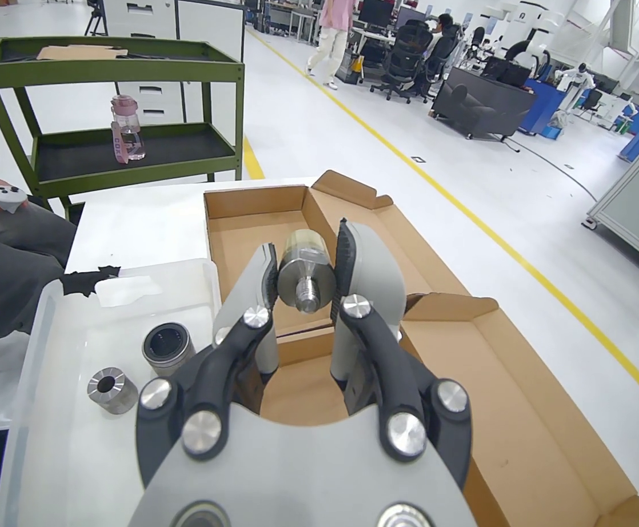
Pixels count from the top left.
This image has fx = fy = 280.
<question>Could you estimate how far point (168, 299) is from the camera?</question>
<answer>The depth is 1.3 feet.</answer>
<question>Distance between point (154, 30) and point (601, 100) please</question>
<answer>Close to 33.5 feet.</answer>
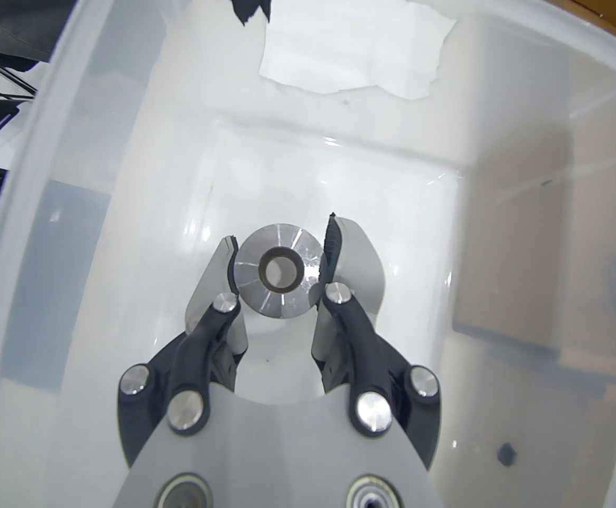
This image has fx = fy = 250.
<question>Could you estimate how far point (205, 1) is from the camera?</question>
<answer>The depth is 0.3 feet.</answer>
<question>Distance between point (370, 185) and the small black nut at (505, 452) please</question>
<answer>Close to 0.5 feet.</answer>
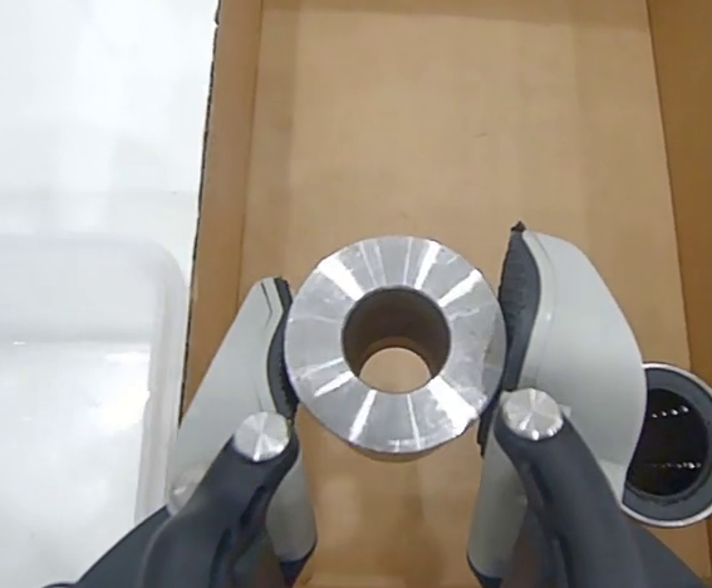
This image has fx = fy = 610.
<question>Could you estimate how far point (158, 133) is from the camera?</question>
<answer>The depth is 0.9 feet.</answer>
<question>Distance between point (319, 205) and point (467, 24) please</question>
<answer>Close to 0.4 feet.</answer>
